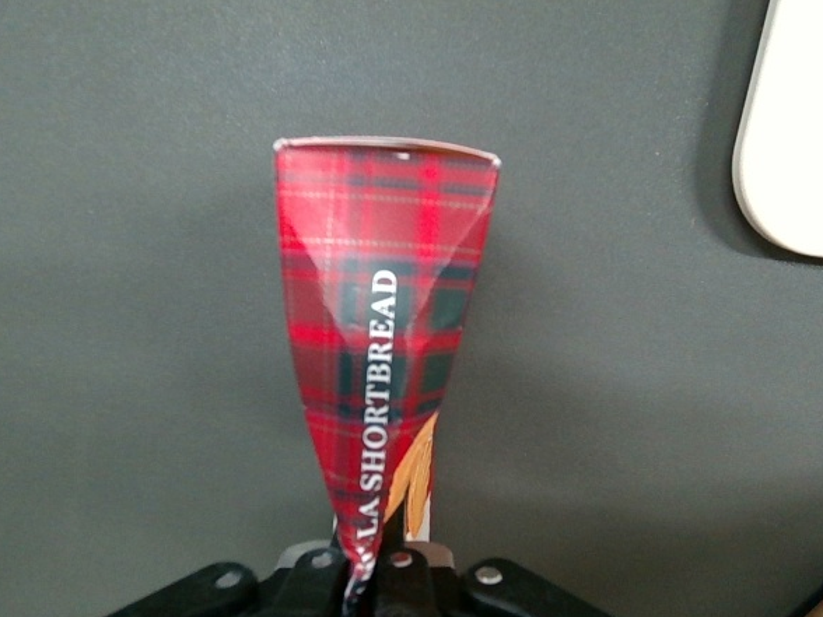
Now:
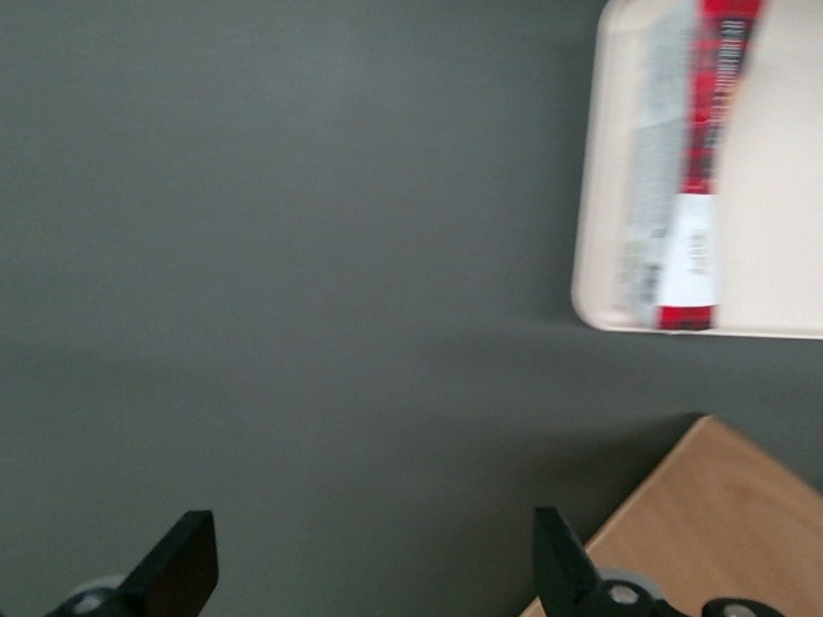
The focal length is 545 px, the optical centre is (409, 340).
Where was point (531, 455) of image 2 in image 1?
[586, 534]
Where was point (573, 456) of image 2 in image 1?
[675, 542]
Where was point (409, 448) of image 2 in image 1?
[317, 504]
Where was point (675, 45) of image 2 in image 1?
out of view
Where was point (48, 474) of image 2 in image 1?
out of view
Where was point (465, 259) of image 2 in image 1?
[487, 51]
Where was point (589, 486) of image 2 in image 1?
[702, 606]
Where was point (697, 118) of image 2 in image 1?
out of view
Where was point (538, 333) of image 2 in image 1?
[637, 255]
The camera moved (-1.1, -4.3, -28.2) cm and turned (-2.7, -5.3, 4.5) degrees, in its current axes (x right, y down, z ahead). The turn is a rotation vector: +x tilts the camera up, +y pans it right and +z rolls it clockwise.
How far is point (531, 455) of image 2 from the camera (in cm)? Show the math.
Match in image 1: (586, 534)
Lens distortion: small
Corrected for the turn = (586, 534) rotated by (2.7, 5.3, -4.5) degrees = (655, 495)
Disparity in x = 655 - 531 = 124 px
Pixels from centre = 655 - 409 = 246 px
Depth = (focal length × move right - pixels from centre × move ahead) / disparity = (545 × (-1.1) - 246 × (-28.2)) / 124 = (-599.5 - (-6937.2)) / 124 = 6337.7 / 124 = 51.1 cm
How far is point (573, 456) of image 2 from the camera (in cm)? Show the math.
Match in image 1: (675, 542)
Lens distortion: small
Corrected for the turn = (675, 542) rotated by (2.7, 5.3, -4.5) degrees = (751, 499)
Disparity in x = 751 - 573 = 178 px
Pixels from centre = 751 - 409 = 342 px
Depth = (focal length × move right - pixels from centre × move ahead) / disparity = (545 × (-1.1) - 342 × (-28.2)) / 178 = (-599.5 - (-9644.4)) / 178 = 9044.9 / 178 = 50.8 cm
